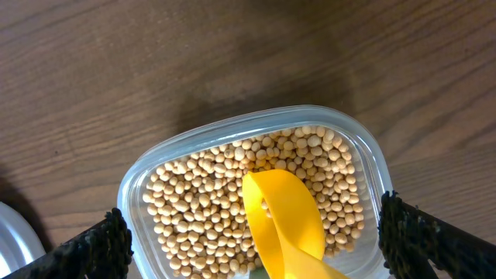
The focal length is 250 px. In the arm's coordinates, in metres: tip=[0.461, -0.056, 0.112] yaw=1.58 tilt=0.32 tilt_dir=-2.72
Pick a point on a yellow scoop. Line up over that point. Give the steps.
Yellow scoop: at (293, 216)
Where the gripper would land: (258, 184)
Offset right in the picture: about 0.021 m
Offset up in the picture: about -0.012 m
Picture right, in the arm's axes = (cos(yaw), sin(yaw)) = (cos(1.58), sin(1.58)) = (-0.009, 1.000)
Picture up, in the arm's axes = (-sin(yaw), cos(yaw)) = (-1.000, -0.009)
Move = offset right * picture right + offset up * picture up = 0.021 * (-0.009, 1.000) + (-0.012) * (-1.000, -0.009) = (0.012, 0.021) m
Goal = tip + move = (0.461, -0.056) + (0.012, 0.021) = (0.473, -0.035) m
Length of the move = sqrt(0.012^2 + 0.021^2) = 0.024 m
Already lined up (within 0.02 m)? 0.024 >= 0.02, so no
